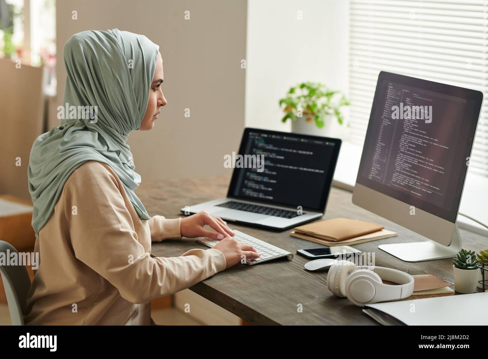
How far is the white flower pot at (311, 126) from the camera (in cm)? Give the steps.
Edge pixels: (290, 124), (337, 126)
True size ~ 20.9 cm
Size in pixels = sqrt((337 - 290)**2 + (126 - 124)**2) = 47 px
Focal length ~ 580 px
Depth = focal length * true size / size in pixels = 580 * 20.9 / 47 = 257.9 cm
